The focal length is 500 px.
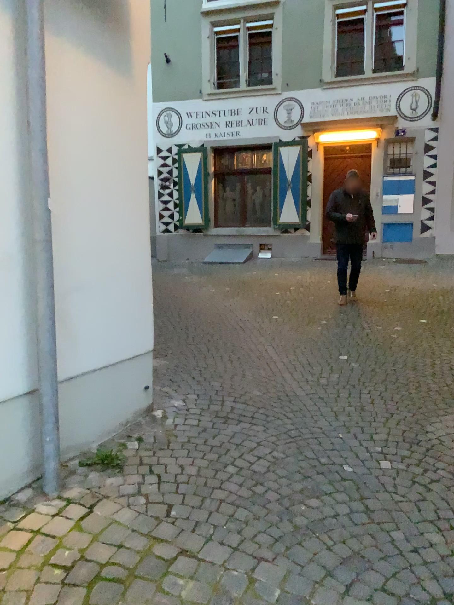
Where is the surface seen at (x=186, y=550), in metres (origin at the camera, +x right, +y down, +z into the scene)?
(-0.15, 0.94, 1.86)

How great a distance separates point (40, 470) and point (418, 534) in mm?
1616

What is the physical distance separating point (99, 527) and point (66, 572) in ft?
0.80

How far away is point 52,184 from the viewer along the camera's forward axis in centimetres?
225

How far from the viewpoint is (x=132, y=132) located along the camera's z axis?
9.06 ft

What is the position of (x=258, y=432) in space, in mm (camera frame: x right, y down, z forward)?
(185, 797, 2926)

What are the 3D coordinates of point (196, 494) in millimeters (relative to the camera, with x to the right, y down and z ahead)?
(-132, 880, 2227)

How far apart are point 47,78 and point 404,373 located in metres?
3.17

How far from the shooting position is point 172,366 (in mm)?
3973

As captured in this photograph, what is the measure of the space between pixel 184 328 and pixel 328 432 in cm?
231

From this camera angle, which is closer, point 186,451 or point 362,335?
point 186,451

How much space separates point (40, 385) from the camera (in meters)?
2.12

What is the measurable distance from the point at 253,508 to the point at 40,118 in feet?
6.12

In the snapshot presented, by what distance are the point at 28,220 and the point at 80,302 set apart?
52cm

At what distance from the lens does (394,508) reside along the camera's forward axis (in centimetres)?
223

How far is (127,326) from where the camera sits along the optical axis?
2.86 m

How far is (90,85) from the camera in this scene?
96.6 inches

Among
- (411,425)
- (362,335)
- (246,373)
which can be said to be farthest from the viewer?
(362,335)

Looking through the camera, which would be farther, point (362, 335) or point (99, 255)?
point (362, 335)

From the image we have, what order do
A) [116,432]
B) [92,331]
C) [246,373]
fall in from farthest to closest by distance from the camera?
1. [246,373]
2. [116,432]
3. [92,331]

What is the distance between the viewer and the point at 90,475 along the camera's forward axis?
231 cm

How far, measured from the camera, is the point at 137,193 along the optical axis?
9.20 ft

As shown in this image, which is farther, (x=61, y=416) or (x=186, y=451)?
(x=186, y=451)
